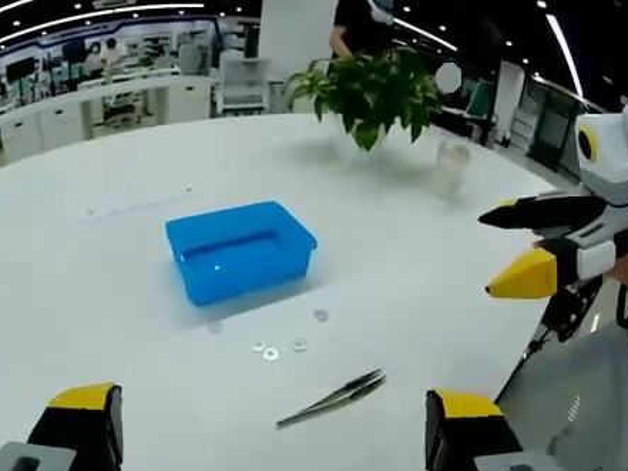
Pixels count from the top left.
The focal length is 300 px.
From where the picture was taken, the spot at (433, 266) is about 462 millimeters away.
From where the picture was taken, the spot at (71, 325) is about 256 millimeters away.
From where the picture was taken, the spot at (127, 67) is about 3575 millimeters away.
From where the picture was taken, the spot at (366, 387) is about 275 millimeters away.
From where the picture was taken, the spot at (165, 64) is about 3948 millimeters away.
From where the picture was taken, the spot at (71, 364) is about 217 millimeters away.
